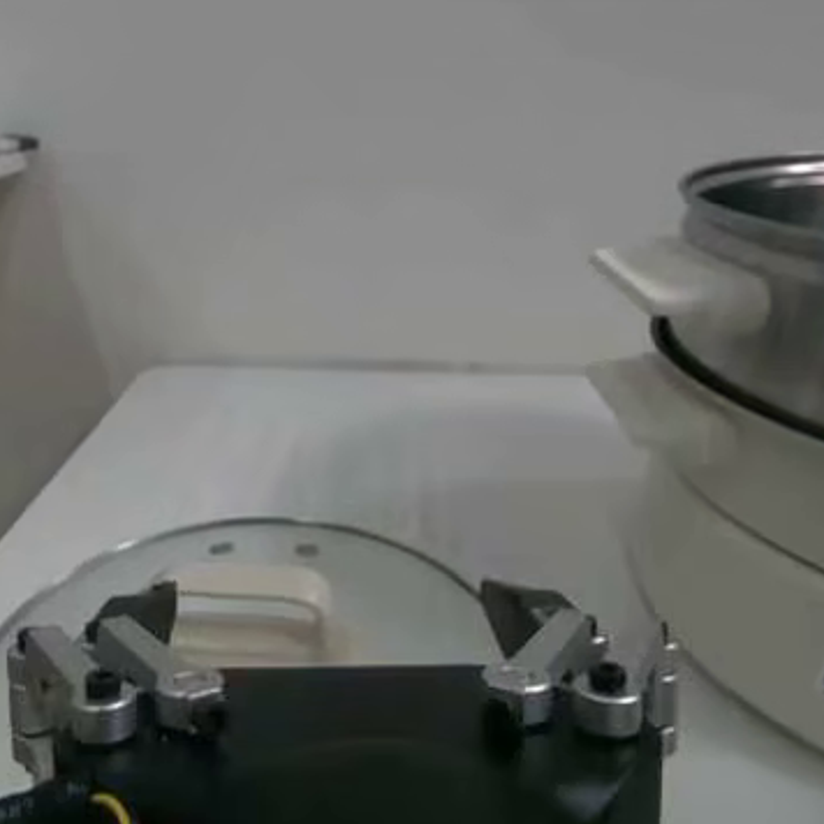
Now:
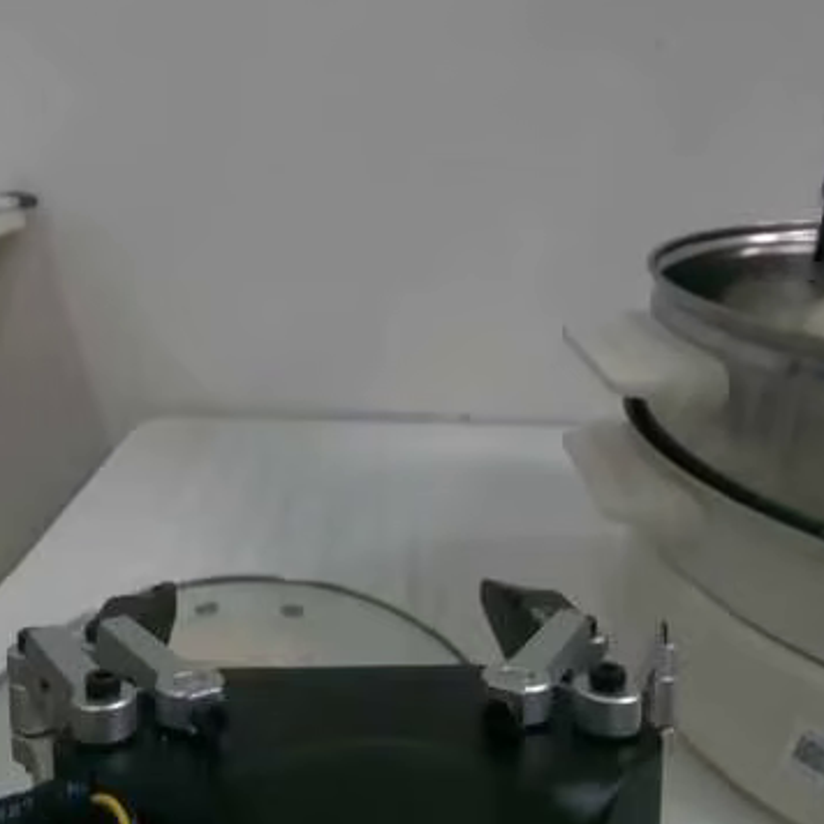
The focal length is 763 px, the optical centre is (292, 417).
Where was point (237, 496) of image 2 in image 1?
[245, 443]
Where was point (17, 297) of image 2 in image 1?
[17, 244]
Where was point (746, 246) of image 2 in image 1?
[780, 177]
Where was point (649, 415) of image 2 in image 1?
[676, 341]
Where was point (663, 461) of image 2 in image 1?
[693, 386]
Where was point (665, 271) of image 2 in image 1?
[700, 194]
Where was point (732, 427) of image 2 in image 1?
[769, 344]
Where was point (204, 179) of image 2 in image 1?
[210, 120]
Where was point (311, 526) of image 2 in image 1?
[321, 471]
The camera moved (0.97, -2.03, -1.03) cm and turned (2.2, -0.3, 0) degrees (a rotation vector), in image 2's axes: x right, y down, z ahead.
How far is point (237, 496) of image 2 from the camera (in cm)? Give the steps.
Match in image 1: (245, 443)
Lens distortion: small
Without the rotation = (245, 443) rotated by (-2.2, 0.3, 0) degrees = (249, 472)
Parallax in y = 472 − 496 = -24 px
Pixels from centre = 472 − 417 = 55 px
Depth = (focal length × move down − pixels from centre × move ahead) / parallax = (763 × (-2.03) − 55 × (-1.03)) / (-24) = (-1548.89 − (-56.65)) / (-24) = -1492.24 / (-24) = 62.2 cm
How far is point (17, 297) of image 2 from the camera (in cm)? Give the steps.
Match in image 1: (17, 244)
Lens distortion: small
Without the rotation = (17, 244) rotated by (-2.2, 0.3, 0) degrees = (24, 275)
Parallax in y = 275 − 297 = -22 px
Pixels from centre = 275 − 417 = -142 px
Depth = (focal length × move down − pixels from centre × move ahead) / parallax = (763 × (-2.03) − (-142) × (-1.03)) / (-22) = (-1548.89 − 146.26) / (-22) = -1695.15 / (-22) = 77.1 cm
